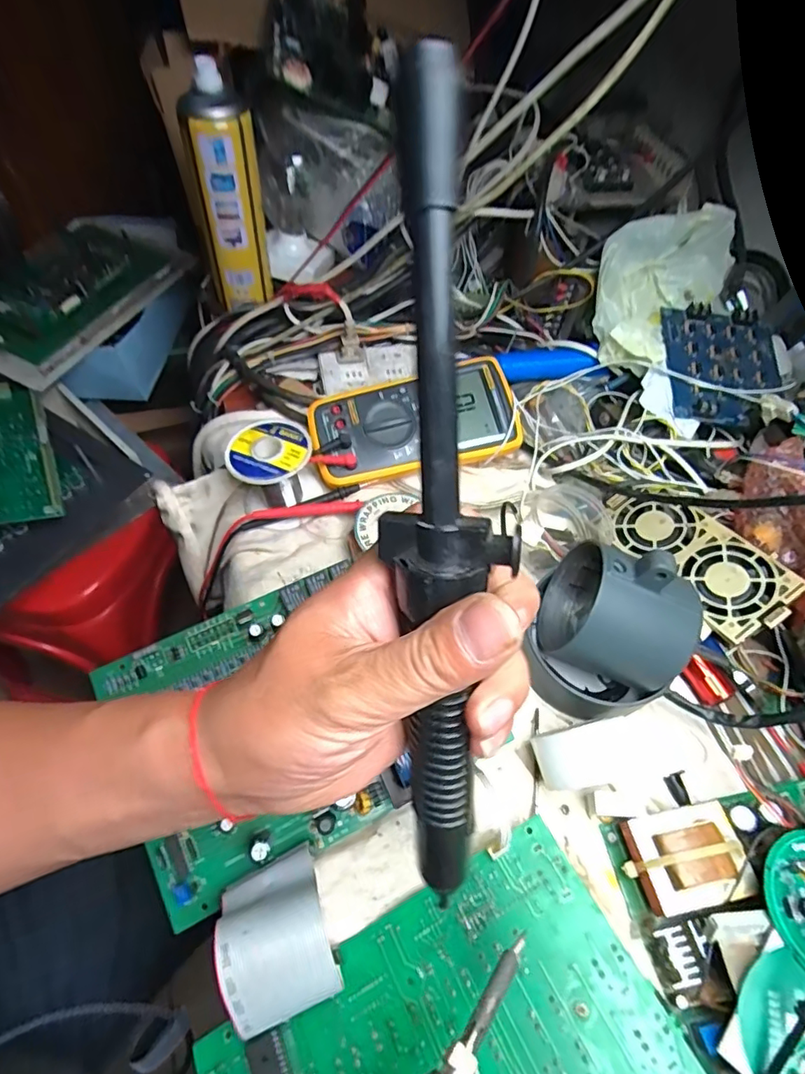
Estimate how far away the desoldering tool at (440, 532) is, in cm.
18.3
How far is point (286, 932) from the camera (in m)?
0.247
